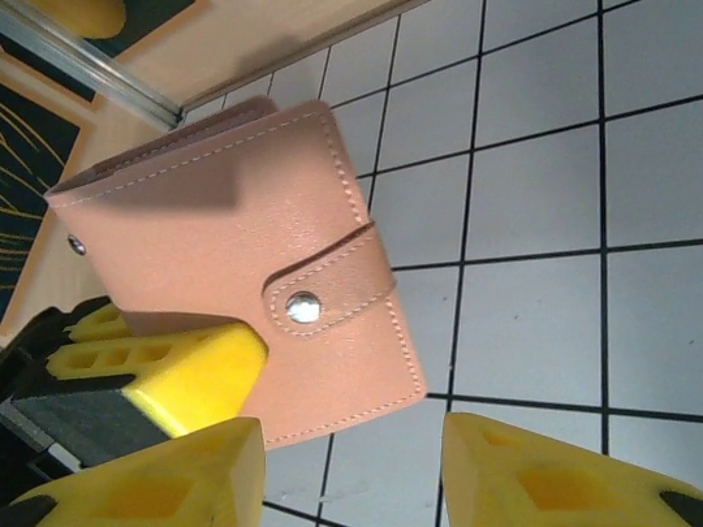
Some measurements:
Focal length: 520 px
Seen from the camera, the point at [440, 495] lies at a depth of 341 mm.
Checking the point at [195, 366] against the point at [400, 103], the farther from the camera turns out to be the point at [400, 103].
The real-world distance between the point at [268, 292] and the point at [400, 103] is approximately 399 mm.
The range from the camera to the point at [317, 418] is 169 mm.
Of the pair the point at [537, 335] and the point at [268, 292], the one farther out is the point at [537, 335].
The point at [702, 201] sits 308 mm from the camera.
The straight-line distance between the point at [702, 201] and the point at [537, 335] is 126 mm.
